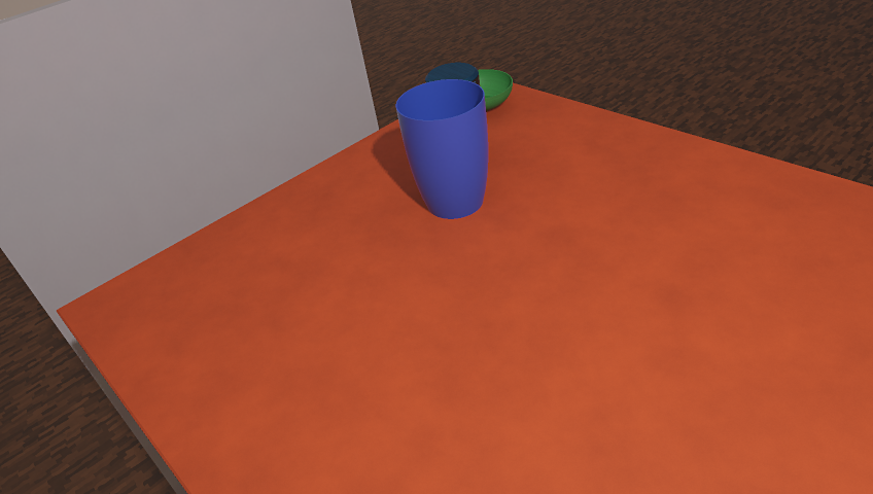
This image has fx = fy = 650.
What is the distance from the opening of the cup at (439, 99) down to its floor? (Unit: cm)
approximately 14 cm

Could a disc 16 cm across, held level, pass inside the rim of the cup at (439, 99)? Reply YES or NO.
NO

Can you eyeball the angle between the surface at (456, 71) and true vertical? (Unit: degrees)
approximately 90 deg

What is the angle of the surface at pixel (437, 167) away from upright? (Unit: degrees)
approximately 3 deg

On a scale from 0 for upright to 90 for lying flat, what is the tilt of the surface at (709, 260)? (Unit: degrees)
approximately 90 deg

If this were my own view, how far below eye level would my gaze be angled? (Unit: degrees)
approximately 38 deg

